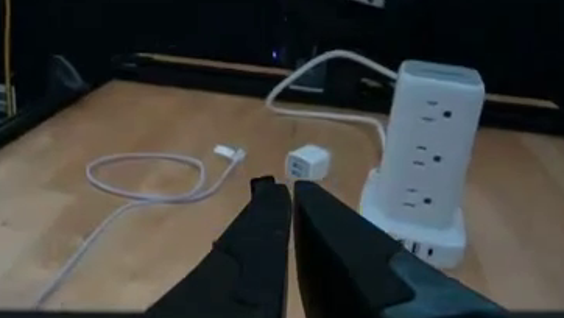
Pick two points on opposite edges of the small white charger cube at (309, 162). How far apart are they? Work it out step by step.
True size ~ 4.6 cm
Edges: (285, 162), (329, 162)
Size in the image = 329 - 285 = 44 px
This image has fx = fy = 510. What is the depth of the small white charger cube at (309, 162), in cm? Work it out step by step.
Depth = focal length * true size / size in the image = 510 * 4.6 / 44 = 53.3 cm
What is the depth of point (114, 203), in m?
0.463
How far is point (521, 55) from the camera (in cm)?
103.5
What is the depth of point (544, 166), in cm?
62.7
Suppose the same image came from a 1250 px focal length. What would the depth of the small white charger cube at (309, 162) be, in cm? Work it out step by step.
Depth = focal length * true size / size in the image = 1250 * 4.6 / 44 = 130.7 cm
